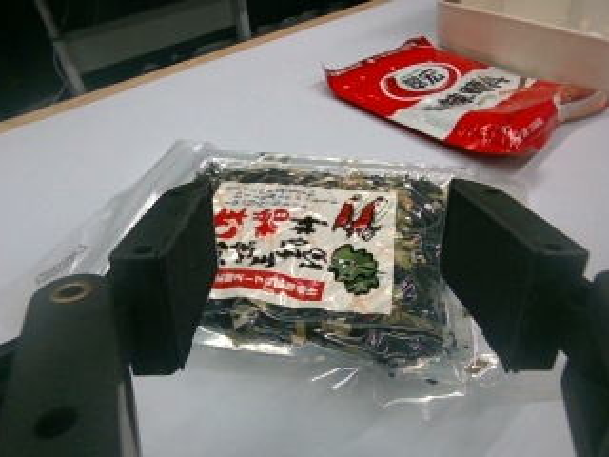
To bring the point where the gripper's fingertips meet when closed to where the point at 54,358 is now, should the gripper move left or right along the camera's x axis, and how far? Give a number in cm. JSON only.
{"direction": "left", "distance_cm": 4.0}

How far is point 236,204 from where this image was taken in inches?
10.54

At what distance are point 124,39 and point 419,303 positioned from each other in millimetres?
1804

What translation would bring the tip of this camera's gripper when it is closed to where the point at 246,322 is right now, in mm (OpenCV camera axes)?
(-33, 50, 91)

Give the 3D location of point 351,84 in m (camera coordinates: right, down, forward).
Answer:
(0.045, -0.139, 0.400)

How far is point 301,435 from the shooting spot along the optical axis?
171mm

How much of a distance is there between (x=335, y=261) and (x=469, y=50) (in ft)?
1.10

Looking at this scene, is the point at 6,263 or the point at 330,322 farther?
the point at 6,263

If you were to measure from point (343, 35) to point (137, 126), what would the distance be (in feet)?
0.97

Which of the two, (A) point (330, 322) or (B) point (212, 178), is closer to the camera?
(A) point (330, 322)

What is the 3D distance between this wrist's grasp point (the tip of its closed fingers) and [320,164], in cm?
19.7

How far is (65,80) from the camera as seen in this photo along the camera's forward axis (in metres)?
1.66

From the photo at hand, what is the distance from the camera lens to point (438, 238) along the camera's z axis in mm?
239

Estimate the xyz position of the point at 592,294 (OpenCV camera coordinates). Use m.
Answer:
(0.050, 0.011, 0.071)

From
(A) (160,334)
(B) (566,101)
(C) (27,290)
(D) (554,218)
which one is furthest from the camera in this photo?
(B) (566,101)

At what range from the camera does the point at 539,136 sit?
0.982 ft

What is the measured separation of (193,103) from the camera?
408 mm

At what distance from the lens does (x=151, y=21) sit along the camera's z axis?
1.66 m

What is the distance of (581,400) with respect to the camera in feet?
0.23

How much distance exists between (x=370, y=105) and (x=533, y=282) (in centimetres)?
32.0

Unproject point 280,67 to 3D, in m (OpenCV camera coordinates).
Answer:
(-0.027, -0.179, 0.461)

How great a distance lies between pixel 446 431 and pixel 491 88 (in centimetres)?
31.8

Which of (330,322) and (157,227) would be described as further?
(330,322)

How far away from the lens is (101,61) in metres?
1.63

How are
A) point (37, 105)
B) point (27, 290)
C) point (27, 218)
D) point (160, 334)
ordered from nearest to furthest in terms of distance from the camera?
point (160, 334)
point (27, 290)
point (27, 218)
point (37, 105)

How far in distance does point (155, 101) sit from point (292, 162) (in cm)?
19.9

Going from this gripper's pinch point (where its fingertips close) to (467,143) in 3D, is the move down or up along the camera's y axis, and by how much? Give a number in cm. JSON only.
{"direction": "up", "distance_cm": 5.9}
